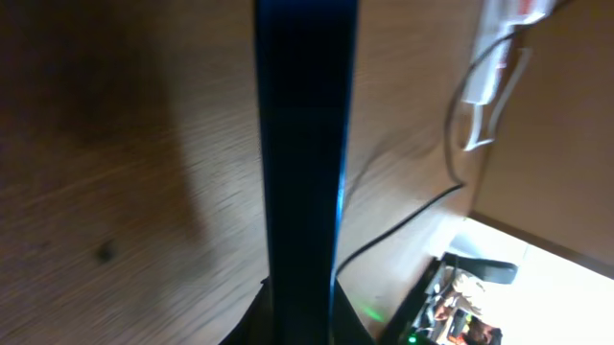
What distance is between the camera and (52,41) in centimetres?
8.2

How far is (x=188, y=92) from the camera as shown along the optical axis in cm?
11.7

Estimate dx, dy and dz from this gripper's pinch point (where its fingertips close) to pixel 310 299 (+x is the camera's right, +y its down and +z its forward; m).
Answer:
(0.001, -0.010, -0.037)

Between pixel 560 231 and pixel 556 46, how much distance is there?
438 mm

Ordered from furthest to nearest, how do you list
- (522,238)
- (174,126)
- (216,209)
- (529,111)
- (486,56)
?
(522,238), (529,111), (486,56), (216,209), (174,126)

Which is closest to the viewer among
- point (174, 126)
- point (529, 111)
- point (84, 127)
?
point (84, 127)

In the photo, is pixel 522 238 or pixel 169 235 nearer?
pixel 169 235

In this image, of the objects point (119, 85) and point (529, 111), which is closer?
point (119, 85)

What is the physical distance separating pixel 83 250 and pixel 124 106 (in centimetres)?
5.1

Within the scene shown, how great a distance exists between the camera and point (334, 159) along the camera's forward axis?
4.5 cm

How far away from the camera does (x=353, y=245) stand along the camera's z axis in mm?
283

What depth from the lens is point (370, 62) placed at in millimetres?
212

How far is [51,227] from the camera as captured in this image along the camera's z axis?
9.5cm

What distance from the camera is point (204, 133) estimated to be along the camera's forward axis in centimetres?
12.8

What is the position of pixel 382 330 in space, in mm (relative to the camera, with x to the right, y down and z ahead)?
(114, 240, 473)

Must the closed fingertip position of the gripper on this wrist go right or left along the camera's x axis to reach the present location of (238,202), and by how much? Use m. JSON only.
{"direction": "left", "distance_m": 0.033}

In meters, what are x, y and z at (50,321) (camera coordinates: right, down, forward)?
(-0.086, 0.050, 0.103)

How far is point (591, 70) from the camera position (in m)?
0.63

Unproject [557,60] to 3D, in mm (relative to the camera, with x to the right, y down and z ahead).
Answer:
(534, -241, 657)

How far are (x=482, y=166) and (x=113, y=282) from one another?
2.687ft

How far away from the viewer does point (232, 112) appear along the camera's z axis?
5.34 inches

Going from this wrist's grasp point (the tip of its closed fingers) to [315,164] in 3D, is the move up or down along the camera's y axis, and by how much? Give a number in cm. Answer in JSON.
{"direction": "up", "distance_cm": 3.5}

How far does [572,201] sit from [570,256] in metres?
0.14

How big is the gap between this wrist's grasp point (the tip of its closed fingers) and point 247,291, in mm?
99

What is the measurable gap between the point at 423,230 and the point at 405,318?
0.16 metres

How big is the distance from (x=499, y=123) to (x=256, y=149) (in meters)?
0.80

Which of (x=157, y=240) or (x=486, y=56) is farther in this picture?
(x=486, y=56)
